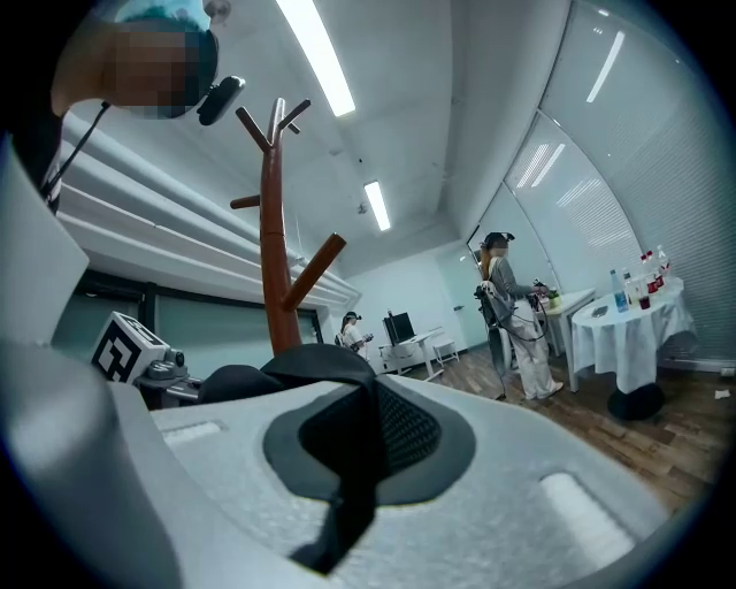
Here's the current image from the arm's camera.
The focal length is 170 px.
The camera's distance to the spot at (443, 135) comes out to 2.09 metres.
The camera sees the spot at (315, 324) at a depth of 3.33 metres.
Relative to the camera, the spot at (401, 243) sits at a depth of 4.38 metres.
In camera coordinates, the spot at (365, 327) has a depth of 4.21 metres.
